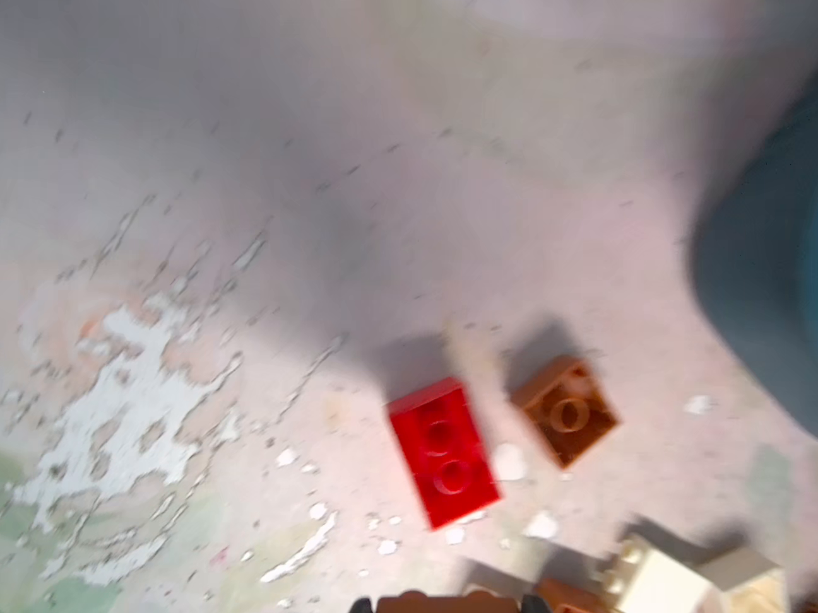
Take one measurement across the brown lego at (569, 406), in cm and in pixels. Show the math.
Real size ≈ 3.0 cm
Edge pixels: (538, 430), (598, 385)
Size in pixels = √((598 − 538)² + (430 − 385)²) = 75 px
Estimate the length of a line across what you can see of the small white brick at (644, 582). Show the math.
Real size ≈ 4.5 cm
Edge pixels: (613, 565), (696, 612)
Size in pixels = √((696 − 613)² + (612 − 565)²) = 95 px
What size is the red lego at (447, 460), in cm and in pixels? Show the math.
Real size ≈ 5.0 cm
Edge pixels: (420, 389), (468, 514)
Size in pixels = √((468 − 420)² + (514 − 389)²) = 134 px
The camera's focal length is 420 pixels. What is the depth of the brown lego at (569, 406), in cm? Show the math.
Distance from the camera = focal length × real size ÷ size in pixels = 420 × 3.0 ÷ 75 = 16.8 cm
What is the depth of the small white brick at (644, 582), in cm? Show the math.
Distance from the camera = focal length × real size ÷ size in pixels = 420 × 4.5 ÷ 95 = 19.9 cm
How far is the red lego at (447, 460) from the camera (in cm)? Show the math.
Distance from the camera = focal length × real size ÷ size in pixels = 420 × 5.0 ÷ 134 = 15.7 cm
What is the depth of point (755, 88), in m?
0.190
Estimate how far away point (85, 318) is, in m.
0.153
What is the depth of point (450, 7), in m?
0.162
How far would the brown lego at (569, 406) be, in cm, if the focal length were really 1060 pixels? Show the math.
Distance from the camera = focal length × real size ÷ size in pixels = 1060 × 3.0 ÷ 75 = 42.4 cm
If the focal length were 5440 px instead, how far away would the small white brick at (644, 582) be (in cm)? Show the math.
Distance from the camera = focal length × real size ÷ size in pixels = 5440 × 4.5 ÷ 95 = 257.7 cm
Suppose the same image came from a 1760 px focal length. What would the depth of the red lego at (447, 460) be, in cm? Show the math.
Distance from the camera = focal length × real size ÷ size in pixels = 1760 × 5.0 ÷ 134 = 65.7 cm
